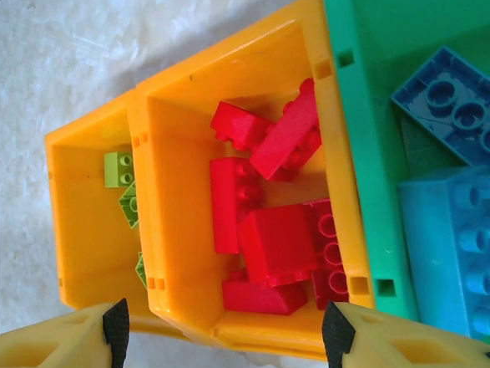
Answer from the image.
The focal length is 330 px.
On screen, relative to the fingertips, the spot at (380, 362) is lower.
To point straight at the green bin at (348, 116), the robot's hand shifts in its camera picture up.
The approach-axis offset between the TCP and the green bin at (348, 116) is 60 mm.
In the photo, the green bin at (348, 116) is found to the right of the gripper.
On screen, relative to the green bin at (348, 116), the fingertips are lower.
